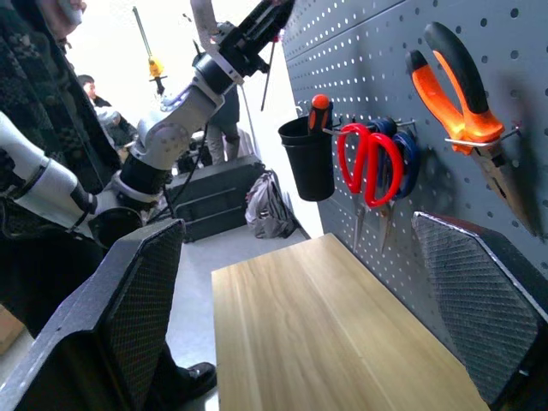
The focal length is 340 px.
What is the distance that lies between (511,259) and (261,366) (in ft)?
1.482

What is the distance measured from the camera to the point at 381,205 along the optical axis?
383 millimetres

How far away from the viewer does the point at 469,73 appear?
0.204 meters

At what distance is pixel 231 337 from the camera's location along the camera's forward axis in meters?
0.537

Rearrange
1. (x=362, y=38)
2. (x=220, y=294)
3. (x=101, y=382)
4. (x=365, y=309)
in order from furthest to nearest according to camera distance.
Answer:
(x=220, y=294) → (x=365, y=309) → (x=362, y=38) → (x=101, y=382)

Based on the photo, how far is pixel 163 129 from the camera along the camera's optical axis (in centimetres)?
38.8

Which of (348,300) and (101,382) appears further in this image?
(348,300)

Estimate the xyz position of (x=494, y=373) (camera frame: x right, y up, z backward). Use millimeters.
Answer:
(47, -35, -70)

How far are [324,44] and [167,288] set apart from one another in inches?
19.85

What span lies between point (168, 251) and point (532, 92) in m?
0.241

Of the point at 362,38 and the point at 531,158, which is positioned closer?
the point at 531,158

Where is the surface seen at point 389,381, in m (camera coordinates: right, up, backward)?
(0.138, -0.204, -0.388)

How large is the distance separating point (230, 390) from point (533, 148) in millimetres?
421

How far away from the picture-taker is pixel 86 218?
0.410 meters

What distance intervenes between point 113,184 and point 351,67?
0.340m

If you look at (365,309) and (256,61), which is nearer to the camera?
(256,61)

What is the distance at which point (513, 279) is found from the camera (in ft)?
0.209

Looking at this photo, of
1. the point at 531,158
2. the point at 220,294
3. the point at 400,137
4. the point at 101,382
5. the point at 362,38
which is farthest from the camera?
the point at 220,294

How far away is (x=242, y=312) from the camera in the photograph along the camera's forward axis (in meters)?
0.592

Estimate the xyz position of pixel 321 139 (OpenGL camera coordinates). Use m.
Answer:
(0.070, 0.087, -0.455)

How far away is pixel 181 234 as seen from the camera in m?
0.102

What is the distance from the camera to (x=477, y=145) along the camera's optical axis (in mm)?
222

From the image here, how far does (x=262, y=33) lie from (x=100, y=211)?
0.283 m
